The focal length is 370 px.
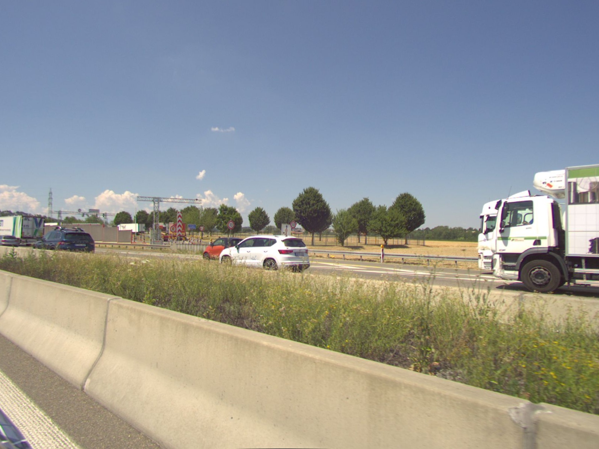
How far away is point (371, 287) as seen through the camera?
39.0 feet

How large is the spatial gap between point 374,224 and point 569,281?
62.4 m

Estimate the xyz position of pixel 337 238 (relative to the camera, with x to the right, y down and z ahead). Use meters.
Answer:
(6.87, 2.45, 67.87)

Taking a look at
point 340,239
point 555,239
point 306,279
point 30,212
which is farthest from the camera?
point 340,239

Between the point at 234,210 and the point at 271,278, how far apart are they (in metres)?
59.4

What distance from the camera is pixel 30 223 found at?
4731 centimetres

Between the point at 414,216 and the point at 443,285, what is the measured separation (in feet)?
229

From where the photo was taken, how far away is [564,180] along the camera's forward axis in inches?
453

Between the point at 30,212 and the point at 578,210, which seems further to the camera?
the point at 30,212

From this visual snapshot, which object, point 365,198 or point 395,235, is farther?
point 365,198

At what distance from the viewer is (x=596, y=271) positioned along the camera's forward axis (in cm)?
1101

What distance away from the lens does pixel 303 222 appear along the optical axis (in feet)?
220

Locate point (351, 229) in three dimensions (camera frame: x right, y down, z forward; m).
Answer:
(9.30, 0.83, 67.45)

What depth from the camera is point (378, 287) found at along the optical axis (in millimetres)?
11755

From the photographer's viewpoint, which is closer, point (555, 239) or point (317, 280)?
point (555, 239)

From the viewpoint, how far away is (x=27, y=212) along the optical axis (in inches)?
1848

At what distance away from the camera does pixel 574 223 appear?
1107 cm

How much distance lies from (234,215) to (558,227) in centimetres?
6400

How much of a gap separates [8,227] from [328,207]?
4898 cm

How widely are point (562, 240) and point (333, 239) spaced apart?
57.2 metres

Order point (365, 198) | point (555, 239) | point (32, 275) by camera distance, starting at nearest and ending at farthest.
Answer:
point (32, 275) < point (555, 239) < point (365, 198)

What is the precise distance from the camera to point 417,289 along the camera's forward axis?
1131 cm

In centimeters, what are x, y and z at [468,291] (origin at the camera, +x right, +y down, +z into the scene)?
(503, 194, 1134)
